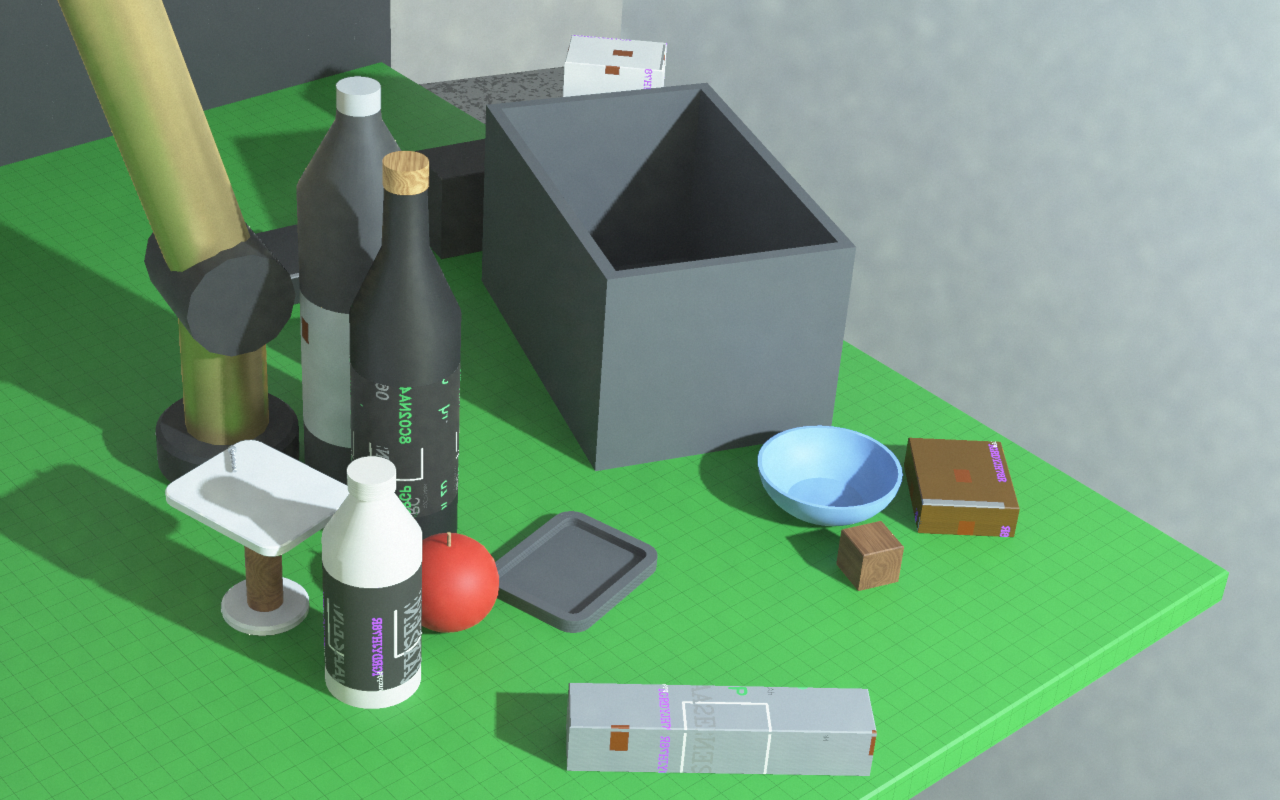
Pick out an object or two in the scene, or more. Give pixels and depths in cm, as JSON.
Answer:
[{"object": "box", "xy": [719, 729], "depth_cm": 129.4}, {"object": "bottle", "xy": [372, 591], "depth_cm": 129.1}]

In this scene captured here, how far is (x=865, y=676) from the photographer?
1.403 m

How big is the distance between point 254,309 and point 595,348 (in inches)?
10.03

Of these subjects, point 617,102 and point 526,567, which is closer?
point 526,567

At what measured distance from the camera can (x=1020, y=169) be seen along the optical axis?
2.031m

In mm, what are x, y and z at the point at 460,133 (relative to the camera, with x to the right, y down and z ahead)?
(-179, -266, 2056)

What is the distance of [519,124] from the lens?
68.19 inches

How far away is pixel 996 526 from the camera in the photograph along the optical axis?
154.0 centimetres

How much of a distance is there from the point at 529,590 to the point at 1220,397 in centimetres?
79.9

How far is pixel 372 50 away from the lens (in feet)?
7.122

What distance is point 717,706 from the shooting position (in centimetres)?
131.1

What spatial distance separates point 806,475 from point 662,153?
36.2 centimetres

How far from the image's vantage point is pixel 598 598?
1.438 meters

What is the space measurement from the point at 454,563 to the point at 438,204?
524mm

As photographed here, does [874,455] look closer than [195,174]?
No

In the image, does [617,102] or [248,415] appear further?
[617,102]

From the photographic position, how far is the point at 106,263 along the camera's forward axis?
179.9 centimetres

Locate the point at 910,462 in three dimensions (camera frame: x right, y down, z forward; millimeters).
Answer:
(208, 48, 1587)
